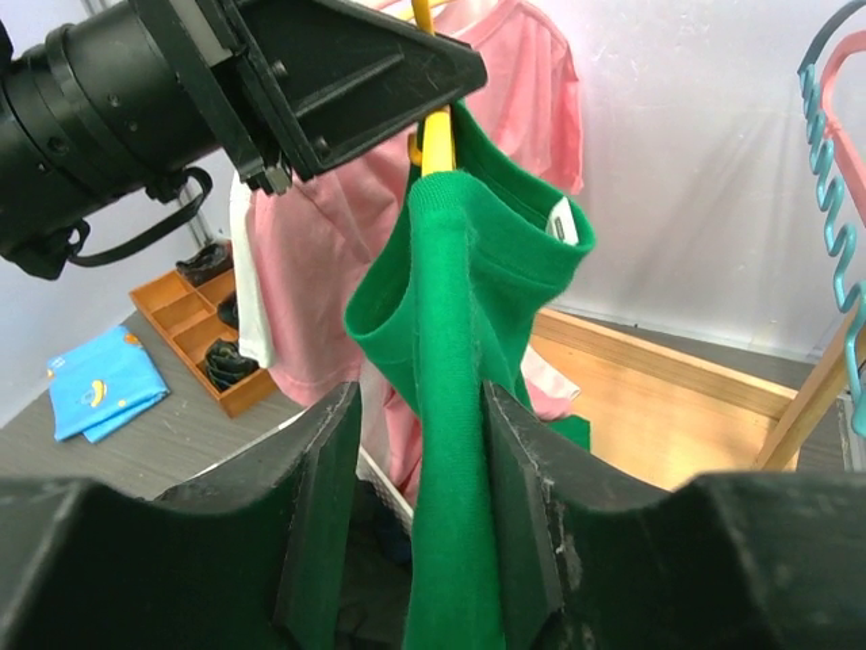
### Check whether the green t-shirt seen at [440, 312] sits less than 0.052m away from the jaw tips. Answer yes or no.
Yes

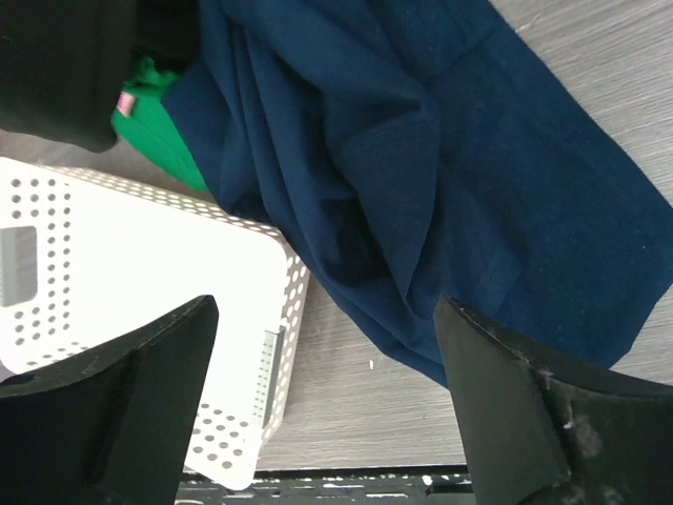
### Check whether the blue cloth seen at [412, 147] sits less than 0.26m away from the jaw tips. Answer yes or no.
Yes

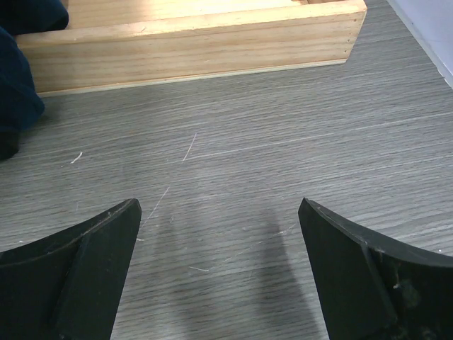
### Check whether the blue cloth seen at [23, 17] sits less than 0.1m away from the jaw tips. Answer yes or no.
No

